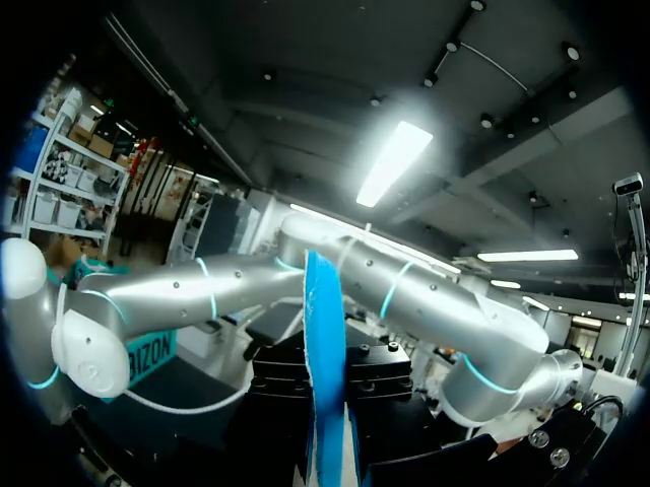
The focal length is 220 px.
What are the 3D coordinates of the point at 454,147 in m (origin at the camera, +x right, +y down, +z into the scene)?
(1.656, -1.438, 2.381)

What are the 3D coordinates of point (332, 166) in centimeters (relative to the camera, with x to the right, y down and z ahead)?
(-4.6, -191.6, 460.1)

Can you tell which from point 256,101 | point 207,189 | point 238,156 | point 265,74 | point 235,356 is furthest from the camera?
point 238,156

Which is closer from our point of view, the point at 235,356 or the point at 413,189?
the point at 235,356

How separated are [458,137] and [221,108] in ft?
11.979

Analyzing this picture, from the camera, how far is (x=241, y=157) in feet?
14.061

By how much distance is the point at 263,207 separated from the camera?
647.9 centimetres

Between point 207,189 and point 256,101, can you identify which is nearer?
point 256,101

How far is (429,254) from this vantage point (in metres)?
5.986

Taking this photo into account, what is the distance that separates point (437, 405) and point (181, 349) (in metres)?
2.374

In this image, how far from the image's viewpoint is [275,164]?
551.3 cm

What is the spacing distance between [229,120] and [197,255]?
2866 mm

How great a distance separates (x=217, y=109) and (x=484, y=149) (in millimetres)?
3999

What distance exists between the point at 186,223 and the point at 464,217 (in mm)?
5948

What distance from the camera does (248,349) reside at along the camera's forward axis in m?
1.187

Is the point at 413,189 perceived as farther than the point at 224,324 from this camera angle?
Yes

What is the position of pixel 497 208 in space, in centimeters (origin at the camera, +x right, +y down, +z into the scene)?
(268.8, -71.2, 275.7)

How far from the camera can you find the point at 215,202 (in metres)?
1.691

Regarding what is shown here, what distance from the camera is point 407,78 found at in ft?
5.325

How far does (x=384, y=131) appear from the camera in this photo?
2.665 metres

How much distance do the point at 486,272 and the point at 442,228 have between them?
2.377m

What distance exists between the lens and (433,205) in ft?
12.691

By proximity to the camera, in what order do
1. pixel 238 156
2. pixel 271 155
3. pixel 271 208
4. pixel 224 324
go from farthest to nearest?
pixel 271 208
pixel 271 155
pixel 238 156
pixel 224 324
